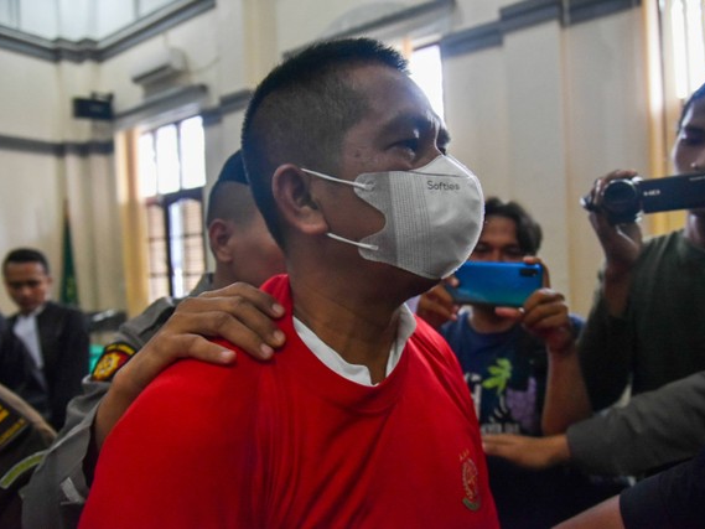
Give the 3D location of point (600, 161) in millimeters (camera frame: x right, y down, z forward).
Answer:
(1471, -611, 3332)

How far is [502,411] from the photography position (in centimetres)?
149

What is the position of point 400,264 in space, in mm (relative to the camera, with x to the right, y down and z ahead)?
(71, 0, 820)

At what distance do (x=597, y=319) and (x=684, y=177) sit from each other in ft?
1.33

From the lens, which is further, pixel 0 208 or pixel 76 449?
pixel 0 208

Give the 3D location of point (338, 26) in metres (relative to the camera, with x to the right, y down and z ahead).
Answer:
(-0.11, -1.87, 4.36)

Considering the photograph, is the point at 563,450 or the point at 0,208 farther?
the point at 0,208

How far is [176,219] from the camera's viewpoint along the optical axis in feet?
20.5

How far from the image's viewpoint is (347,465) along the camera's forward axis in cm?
74

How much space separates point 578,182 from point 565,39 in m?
0.87

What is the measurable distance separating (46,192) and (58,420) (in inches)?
185

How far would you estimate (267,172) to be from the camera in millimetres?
884

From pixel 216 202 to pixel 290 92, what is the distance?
72cm

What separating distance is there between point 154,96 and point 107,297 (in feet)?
8.23

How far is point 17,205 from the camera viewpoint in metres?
6.36

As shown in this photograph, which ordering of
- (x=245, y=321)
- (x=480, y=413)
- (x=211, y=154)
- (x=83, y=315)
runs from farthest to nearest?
(x=211, y=154) > (x=83, y=315) > (x=480, y=413) > (x=245, y=321)

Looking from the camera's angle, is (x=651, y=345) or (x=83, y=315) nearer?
(x=651, y=345)

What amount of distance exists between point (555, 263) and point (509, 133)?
0.87 m

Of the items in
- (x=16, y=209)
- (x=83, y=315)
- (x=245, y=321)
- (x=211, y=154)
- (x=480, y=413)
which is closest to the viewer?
(x=245, y=321)

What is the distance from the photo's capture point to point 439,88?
13.1 ft

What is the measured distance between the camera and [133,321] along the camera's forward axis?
1.27m

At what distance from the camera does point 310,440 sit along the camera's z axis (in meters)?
0.72

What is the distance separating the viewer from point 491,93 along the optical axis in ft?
12.1
